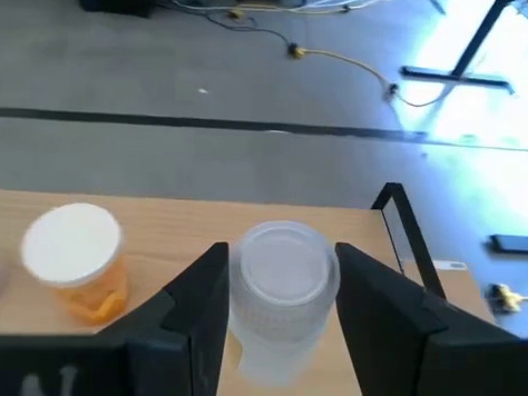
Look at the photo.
Query: Determine whether the white cap seen at (72, 236) is within 3.7 inches of the end-effector fingertips.
Result: No
